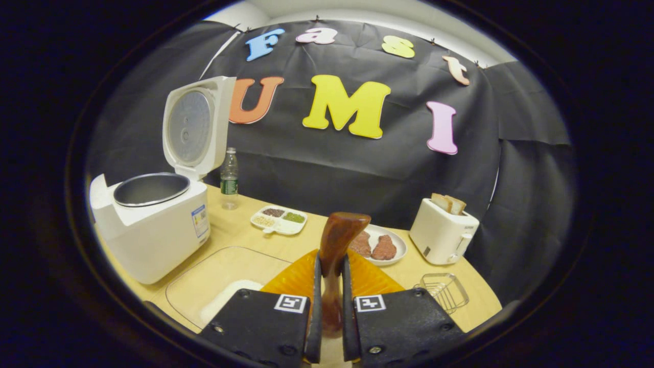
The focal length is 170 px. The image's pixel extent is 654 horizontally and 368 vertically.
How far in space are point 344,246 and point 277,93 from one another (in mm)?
790

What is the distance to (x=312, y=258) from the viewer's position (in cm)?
12.2

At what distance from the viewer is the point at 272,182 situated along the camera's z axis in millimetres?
713

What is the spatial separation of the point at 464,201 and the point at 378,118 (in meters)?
0.659

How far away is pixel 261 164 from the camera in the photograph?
689 millimetres

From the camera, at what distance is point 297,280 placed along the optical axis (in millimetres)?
88

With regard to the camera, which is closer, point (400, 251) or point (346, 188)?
point (400, 251)

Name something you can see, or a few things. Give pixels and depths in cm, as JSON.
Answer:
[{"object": "spoon", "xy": [335, 255], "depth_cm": 11.0}]

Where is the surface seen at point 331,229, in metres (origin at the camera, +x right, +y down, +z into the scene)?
(0.002, 0.032, 0.107)

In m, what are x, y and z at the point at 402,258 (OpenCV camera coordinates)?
(0.207, 0.227, 0.387)

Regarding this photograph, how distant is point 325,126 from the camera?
658mm

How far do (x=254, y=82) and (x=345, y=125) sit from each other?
0.549m

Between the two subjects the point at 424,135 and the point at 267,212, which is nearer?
the point at 267,212

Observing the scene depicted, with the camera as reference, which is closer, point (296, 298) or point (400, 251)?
point (296, 298)

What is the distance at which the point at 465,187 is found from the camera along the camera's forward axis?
0.634 metres

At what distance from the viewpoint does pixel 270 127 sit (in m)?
0.656

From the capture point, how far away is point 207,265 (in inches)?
8.58

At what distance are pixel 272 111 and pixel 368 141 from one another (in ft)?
1.514
